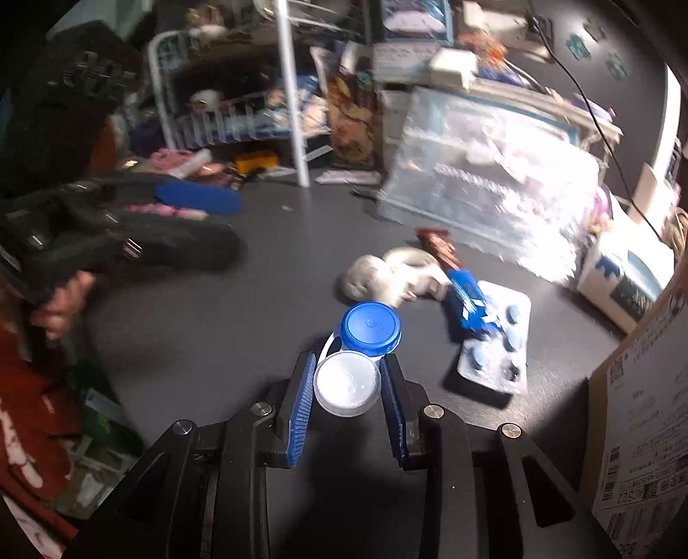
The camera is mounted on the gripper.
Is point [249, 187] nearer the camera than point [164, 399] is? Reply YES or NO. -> NO.
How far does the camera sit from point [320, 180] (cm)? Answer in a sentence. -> The depth is 34.9 centimetres.
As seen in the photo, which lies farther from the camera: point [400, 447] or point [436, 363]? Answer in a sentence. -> Point [436, 363] is deeper.
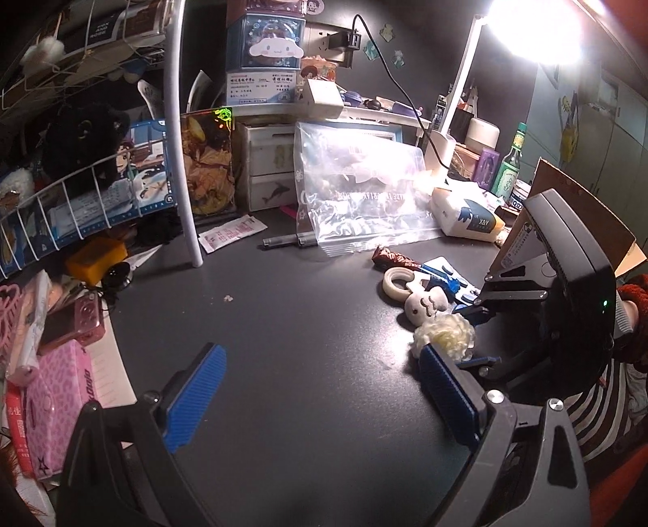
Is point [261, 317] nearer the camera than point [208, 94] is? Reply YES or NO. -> YES.
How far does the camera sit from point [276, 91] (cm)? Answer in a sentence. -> The depth is 25.7 centimetres.
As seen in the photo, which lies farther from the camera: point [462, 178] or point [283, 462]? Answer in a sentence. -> Point [462, 178] is deeper.
